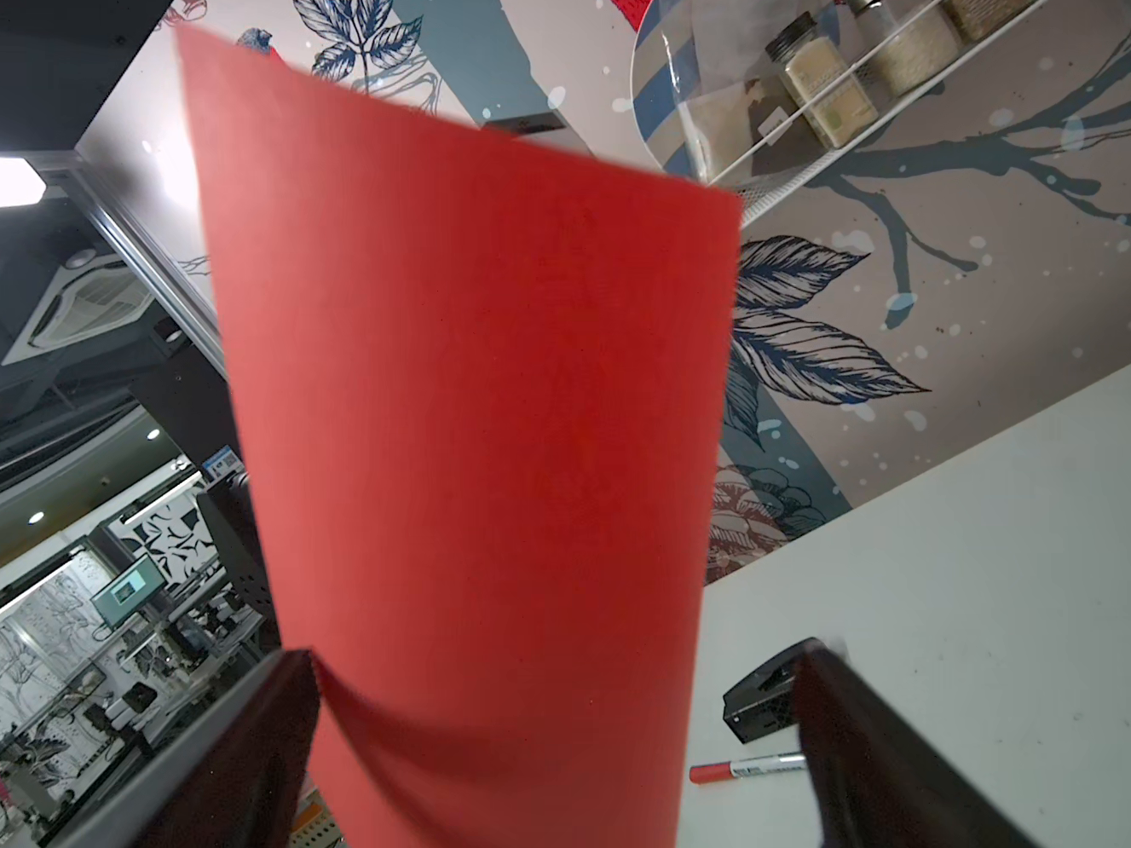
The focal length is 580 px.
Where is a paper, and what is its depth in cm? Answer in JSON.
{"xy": [400, 382], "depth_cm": 7.3}
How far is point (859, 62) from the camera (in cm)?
48.1
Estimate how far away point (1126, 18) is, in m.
0.523
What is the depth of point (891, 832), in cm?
7.2
